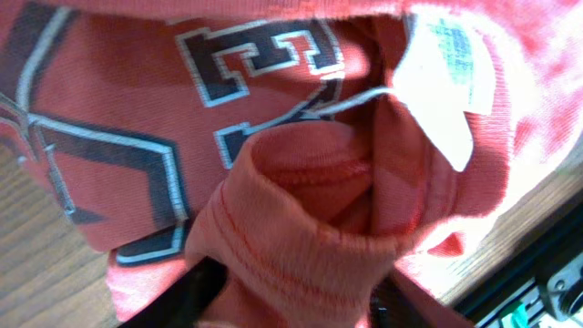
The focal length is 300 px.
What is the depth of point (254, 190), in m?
0.073
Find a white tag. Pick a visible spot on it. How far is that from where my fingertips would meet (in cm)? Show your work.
Where the fingertips would meet: at (290, 269), depth ≈ 9.5 cm
White tag: at (435, 85), depth ≈ 8.0 cm
Forward = object depth - fingertip depth = 8.0 - 9.5 = -1.5 cm
Right of the fingertips ≈ 4.0 cm
Down from the fingertips ≈ -5.5 cm
Total distance = √(forward² + right² + down²) = √((-1.5)² + 4.0² + (-5.5)²) = 7.0 cm
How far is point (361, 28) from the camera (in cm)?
8.5
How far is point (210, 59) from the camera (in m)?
0.080
